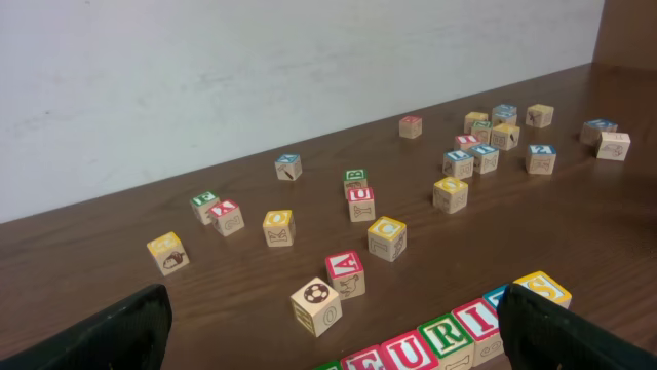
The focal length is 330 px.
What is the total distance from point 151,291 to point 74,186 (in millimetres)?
569

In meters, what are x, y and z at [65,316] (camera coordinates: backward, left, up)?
(-0.332, 0.268, -0.131)

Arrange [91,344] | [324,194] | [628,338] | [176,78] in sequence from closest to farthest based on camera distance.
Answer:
[91,344] < [628,338] < [324,194] < [176,78]

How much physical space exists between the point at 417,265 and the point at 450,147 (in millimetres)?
280

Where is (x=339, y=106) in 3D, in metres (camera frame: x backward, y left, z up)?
(-0.649, -0.016, 0.154)

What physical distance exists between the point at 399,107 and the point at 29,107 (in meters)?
0.621

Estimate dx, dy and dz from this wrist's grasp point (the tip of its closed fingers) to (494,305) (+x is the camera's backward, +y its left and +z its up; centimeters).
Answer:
(-15.4, -12.4, -5.7)

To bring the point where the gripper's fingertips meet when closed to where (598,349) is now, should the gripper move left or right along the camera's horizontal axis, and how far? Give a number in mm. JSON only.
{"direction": "right", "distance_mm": 50}

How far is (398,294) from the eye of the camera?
30.6 centimetres

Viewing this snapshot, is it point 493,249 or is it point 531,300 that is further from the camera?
point 493,249

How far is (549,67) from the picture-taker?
2.735 ft

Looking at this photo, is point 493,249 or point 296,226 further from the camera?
point 296,226

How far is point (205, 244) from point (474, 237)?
1.020ft

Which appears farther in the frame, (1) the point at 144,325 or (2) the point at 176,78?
(2) the point at 176,78

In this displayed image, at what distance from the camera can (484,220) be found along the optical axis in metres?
0.381

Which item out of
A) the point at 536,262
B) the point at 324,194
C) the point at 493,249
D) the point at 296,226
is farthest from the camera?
the point at 324,194

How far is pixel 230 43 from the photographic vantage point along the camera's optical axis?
532mm

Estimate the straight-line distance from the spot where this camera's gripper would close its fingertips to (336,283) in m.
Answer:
0.206

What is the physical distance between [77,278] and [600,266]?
547mm

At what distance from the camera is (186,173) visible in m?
0.588

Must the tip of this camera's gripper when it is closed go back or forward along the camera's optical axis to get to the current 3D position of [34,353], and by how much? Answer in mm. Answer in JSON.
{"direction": "back", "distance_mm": 33}

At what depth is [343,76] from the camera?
0.629 meters

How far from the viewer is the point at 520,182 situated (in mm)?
438

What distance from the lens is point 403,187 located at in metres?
0.463

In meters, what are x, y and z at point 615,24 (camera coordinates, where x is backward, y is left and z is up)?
(-0.820, -0.705, 0.400)

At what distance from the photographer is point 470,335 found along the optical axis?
23.1cm

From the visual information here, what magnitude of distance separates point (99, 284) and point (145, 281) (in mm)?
55
